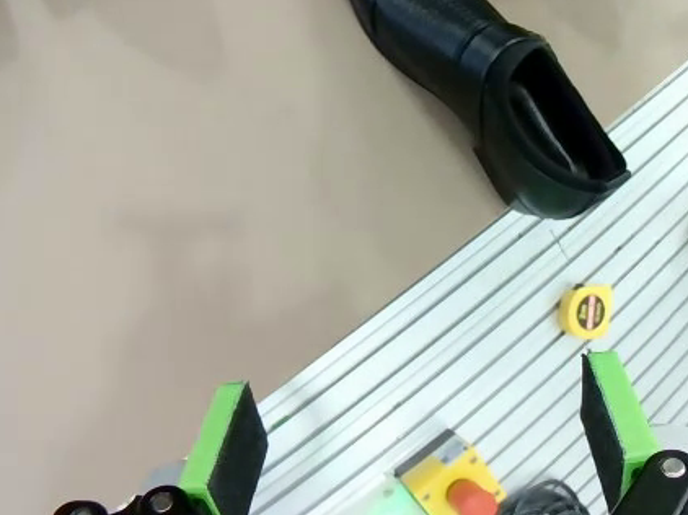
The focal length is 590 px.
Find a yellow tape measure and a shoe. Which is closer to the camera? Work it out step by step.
Yellow tape measure: at (584, 310), depth ≈ 62.1 cm
Shoe: at (551, 163), depth ≈ 37.5 cm
Depths: 37.5 < 62.1
Closer: shoe
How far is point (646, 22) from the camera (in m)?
0.515
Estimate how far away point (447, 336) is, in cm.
58.9
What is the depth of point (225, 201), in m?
0.384
